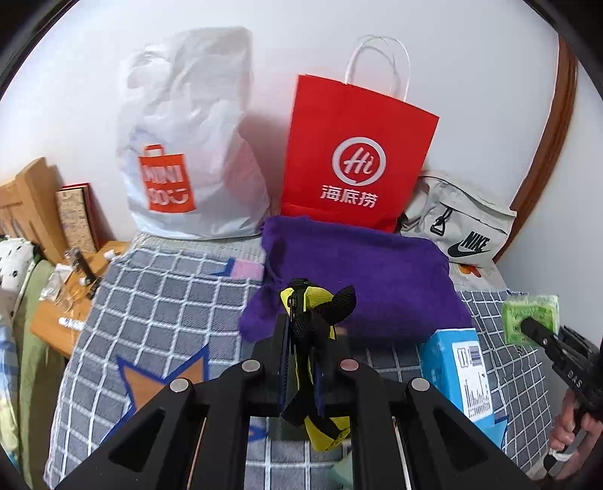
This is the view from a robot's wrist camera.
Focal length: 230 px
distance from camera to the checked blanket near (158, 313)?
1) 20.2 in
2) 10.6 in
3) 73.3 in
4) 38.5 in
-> 2
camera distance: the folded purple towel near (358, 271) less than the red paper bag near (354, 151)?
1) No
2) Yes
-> 1
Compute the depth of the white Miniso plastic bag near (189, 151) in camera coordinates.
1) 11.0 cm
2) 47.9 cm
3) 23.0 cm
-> 3
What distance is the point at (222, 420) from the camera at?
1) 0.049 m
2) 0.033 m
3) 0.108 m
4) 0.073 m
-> 1
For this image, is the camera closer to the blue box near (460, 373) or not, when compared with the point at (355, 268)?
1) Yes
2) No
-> 1
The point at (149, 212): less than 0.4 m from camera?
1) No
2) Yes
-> 2
